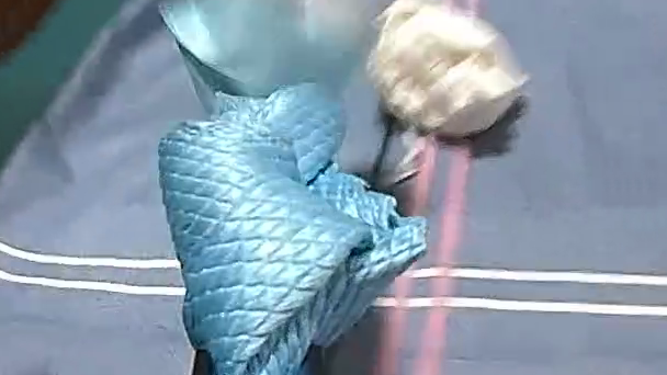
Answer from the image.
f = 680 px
Suppose the quilted light-blue plastic wrapper at pixel x=273, y=213 got nudged directly away from the crumpled white tissue ball at pixel x=449, y=81. Would it move to the right or left in the image?
Left.

If something struck the crumpled white tissue ball at pixel x=449, y=81 on its left as seen in the photo, would the crumpled white tissue ball at pixel x=449, y=81 move toward the middle or the edge of the frame?
The edge.

